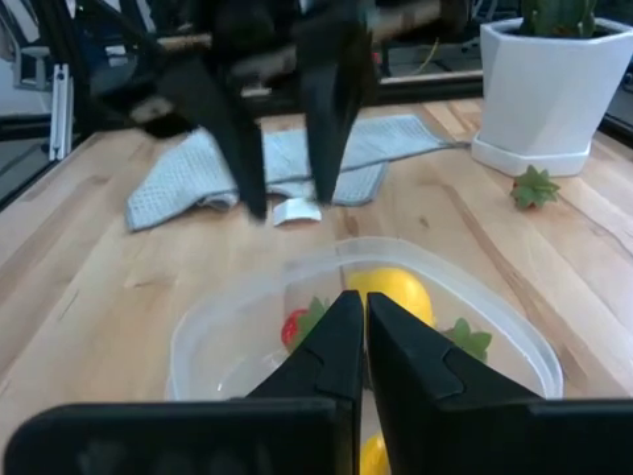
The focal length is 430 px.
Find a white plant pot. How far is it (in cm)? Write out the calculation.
Pixel: (553, 77)
Edge pixels: (549, 171), (559, 39)
Apparent size = sqrt((559 - 549)**2 + (171 - 39)**2) = 132 px
True size ~ 12.9 cm
Distance from the camera = focal length * true size / apparent size = 430 * 12.9 / 132 = 42.0 cm
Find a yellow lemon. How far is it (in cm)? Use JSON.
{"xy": [389, 281], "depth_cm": 24.4}
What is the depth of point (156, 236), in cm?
40.6
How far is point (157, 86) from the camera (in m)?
0.22
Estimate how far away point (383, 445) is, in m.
0.17
